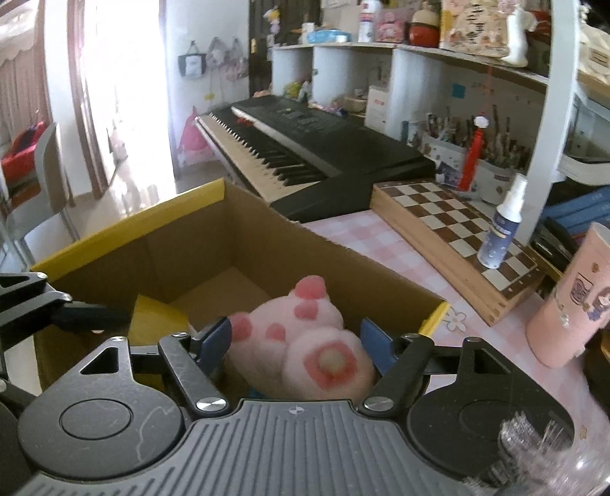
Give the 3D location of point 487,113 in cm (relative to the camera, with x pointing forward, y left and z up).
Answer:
(54.1, -49.2, 35.9)

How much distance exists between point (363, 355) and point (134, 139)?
2.899m

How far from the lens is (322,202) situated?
1.441 feet

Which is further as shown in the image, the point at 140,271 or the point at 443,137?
the point at 443,137

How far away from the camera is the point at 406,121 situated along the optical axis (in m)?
0.626

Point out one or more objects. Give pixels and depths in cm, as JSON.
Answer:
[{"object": "cardboard box", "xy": [179, 244], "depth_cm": 27.1}, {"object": "desk", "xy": [381, 244], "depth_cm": 39.0}, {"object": "pink plush toy", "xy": [305, 343], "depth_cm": 15.8}]

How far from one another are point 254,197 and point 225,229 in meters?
0.074

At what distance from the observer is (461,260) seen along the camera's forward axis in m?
0.302

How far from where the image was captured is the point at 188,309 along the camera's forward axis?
291 mm

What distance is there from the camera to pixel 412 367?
0.070 meters

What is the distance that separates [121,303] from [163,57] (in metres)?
2.293

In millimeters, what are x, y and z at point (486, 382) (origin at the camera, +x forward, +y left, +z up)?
(56, -50, -33)

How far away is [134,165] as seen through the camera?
2.546m

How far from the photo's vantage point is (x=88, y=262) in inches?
7.87

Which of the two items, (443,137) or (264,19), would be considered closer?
(443,137)

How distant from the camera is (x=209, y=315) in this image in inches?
11.28

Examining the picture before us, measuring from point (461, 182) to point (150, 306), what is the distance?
497 mm

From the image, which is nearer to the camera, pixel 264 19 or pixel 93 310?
pixel 93 310
